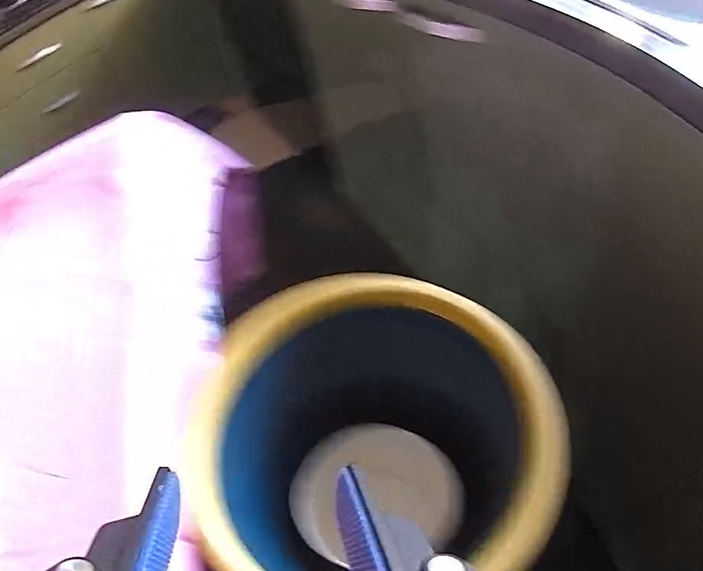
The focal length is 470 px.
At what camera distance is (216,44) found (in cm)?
166.7

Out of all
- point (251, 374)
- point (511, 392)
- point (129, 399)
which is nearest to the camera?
point (129, 399)

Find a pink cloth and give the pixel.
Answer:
[73,337]

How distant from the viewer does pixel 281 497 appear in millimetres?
366

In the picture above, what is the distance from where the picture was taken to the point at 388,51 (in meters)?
0.695

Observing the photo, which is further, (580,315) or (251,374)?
(580,315)

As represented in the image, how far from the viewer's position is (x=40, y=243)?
362 mm

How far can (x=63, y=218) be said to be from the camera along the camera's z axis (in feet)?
1.239

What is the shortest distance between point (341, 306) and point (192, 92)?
175.1 centimetres

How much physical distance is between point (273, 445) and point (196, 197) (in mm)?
260

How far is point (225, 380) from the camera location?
304 mm

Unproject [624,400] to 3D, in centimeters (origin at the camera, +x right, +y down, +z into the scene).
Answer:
(36.5, 12.8, 53.2)

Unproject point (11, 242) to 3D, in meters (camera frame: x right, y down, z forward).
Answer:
(-0.326, -0.057, 0.377)

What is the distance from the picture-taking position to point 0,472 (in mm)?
220

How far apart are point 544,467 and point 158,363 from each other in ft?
0.793

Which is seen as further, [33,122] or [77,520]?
[33,122]

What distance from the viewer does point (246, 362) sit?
0.318m

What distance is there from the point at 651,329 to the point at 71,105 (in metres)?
1.906
